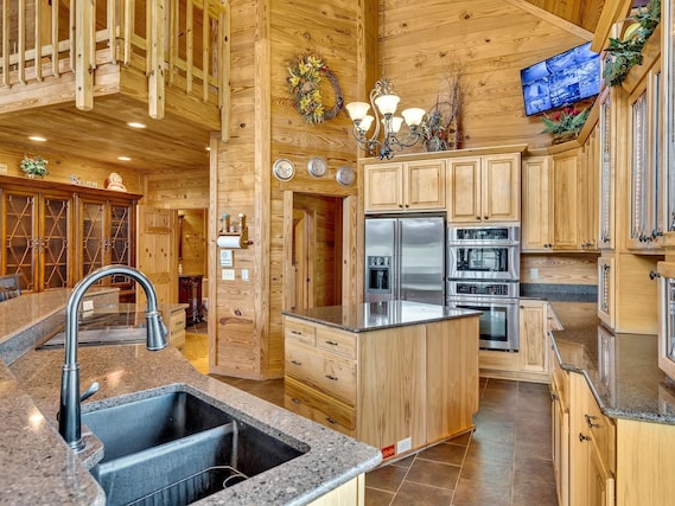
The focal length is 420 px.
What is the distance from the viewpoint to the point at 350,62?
502 cm

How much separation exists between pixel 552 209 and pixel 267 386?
3440mm

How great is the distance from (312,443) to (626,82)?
2.18 m

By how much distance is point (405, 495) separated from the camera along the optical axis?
7.56 ft

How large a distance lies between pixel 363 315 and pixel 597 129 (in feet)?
7.48

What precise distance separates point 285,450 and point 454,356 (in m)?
2.11

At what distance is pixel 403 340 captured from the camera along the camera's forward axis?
267 centimetres

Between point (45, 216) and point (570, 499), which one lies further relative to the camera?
point (45, 216)

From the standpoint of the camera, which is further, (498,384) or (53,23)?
(498,384)

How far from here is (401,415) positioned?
268 centimetres

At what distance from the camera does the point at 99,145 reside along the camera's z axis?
516 cm

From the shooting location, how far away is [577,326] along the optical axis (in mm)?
2586

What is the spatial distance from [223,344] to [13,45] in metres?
4.38

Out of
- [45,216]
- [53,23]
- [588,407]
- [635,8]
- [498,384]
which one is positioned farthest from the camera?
[45,216]

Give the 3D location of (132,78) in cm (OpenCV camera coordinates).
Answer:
(-164, -140, 344)

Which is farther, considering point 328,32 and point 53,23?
point 328,32

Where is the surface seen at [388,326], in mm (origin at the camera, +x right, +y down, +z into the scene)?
(316, 453, 2583)

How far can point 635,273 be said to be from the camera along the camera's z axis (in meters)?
2.10

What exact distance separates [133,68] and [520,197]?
3748mm

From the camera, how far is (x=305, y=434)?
1.05 metres

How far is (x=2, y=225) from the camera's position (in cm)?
466

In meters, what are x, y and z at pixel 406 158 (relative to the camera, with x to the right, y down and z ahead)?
(0.79, -1.08, 4.78)

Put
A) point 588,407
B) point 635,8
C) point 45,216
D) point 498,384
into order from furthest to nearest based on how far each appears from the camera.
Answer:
point 45,216 → point 498,384 → point 635,8 → point 588,407
